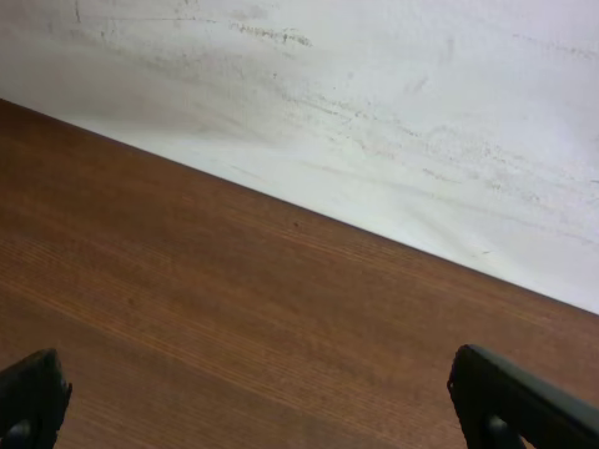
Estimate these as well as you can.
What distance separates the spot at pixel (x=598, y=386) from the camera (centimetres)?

33.0

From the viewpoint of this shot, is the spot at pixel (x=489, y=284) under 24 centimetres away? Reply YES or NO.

NO

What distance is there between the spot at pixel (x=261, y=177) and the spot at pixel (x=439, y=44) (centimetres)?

18.3

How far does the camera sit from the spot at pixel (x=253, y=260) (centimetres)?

32.6

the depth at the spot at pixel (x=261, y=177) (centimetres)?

32.7

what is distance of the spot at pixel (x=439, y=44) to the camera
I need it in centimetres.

17.2

